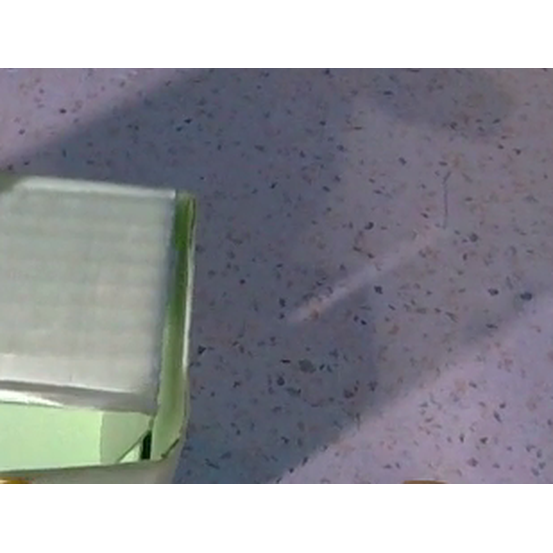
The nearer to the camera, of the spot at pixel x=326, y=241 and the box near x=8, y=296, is the box near x=8, y=296.
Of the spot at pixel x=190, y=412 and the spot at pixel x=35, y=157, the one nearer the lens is the spot at pixel x=190, y=412.
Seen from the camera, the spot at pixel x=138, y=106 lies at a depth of two hundred fifty-five millimetres.
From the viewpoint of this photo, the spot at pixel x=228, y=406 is two hundred one millimetres away.
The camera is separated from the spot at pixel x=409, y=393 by two hundred sixteen millimetres.
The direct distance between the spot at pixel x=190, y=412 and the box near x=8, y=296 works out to one hundred eight millimetres.
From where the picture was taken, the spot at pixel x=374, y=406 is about two hundred eleven millimetres away.
